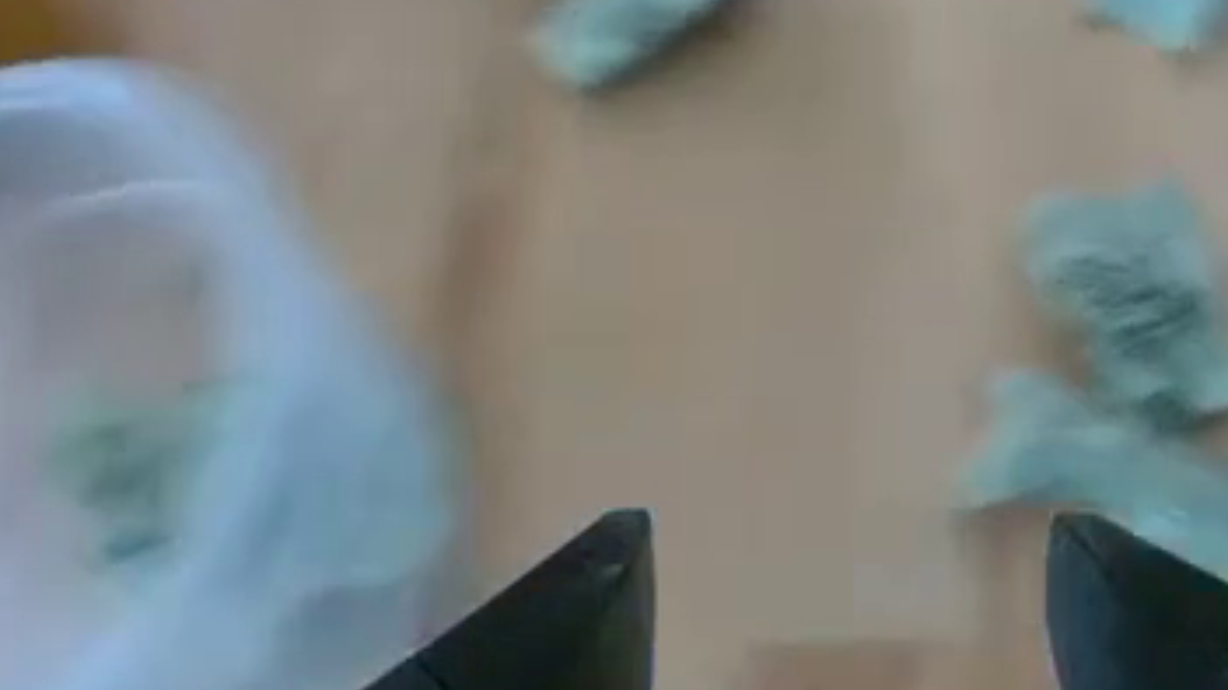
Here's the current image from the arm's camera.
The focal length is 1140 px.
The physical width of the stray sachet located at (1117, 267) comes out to 0.028 metres.
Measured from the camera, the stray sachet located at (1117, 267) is 0.205 metres away.
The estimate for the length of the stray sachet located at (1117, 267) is 0.047 metres.
